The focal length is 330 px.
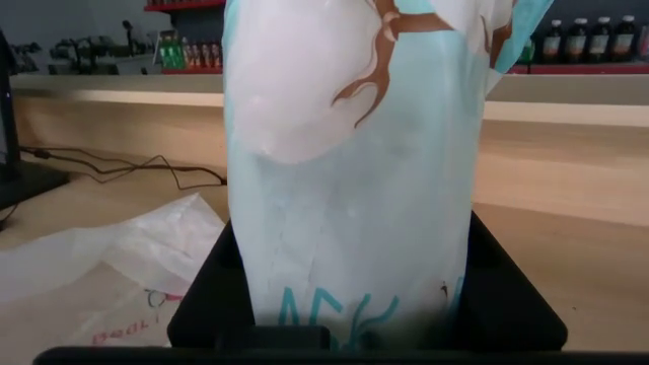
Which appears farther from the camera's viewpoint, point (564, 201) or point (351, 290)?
point (564, 201)

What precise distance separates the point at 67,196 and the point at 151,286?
0.348m

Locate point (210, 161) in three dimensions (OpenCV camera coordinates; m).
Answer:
(-0.229, -0.050, 0.670)

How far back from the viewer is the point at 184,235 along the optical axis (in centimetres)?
38.3

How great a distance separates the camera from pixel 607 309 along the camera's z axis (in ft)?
1.043

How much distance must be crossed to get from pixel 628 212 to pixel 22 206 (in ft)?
2.991

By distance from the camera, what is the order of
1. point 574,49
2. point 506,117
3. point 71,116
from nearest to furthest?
point 506,117 → point 71,116 → point 574,49

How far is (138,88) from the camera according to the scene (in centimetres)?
55.4

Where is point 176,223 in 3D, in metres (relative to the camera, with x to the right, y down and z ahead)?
(-0.168, 0.043, 0.380)

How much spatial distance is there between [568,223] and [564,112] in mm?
194

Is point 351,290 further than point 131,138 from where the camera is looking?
No

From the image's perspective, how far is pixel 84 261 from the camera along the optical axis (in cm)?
38.3

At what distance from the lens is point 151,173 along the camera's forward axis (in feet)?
2.137

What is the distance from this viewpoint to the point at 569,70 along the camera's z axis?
1.398 meters

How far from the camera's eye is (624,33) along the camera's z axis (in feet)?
4.285

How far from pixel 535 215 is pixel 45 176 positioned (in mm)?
857

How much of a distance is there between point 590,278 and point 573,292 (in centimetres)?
3.4

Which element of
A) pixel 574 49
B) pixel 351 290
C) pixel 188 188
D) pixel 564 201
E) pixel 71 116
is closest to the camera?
pixel 351 290

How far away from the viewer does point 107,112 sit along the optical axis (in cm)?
71.6

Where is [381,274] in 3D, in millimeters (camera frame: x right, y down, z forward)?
(12, 19, 71)

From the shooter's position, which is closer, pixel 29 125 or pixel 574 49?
pixel 29 125

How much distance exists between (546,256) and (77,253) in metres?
0.540

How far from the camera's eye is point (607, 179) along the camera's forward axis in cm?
41.0
